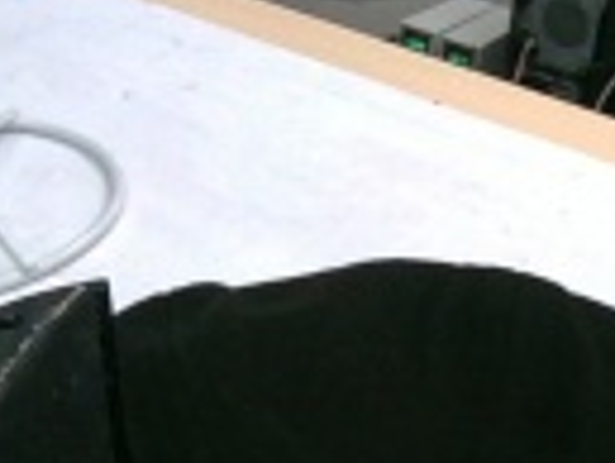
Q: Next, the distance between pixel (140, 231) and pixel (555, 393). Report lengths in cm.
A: Approximately 22.4 centimeters
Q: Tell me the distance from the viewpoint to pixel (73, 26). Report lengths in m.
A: Approximately 0.583 meters
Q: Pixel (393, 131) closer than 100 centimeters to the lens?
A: Yes
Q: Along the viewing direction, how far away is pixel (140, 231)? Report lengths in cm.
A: Approximately 41.5 centimeters
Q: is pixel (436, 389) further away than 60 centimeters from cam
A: No
